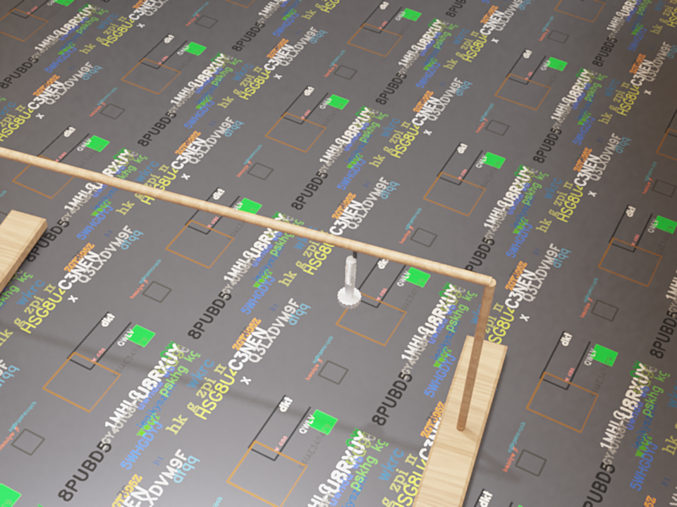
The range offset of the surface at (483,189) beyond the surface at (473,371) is 22.5cm.
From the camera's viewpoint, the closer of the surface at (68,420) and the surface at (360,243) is the surface at (360,243).
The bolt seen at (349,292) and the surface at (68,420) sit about 22.8cm from each other.
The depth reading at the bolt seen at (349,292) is 66.8cm.
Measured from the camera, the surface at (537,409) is 76.8cm away.
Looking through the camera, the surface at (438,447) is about 73.1cm away.
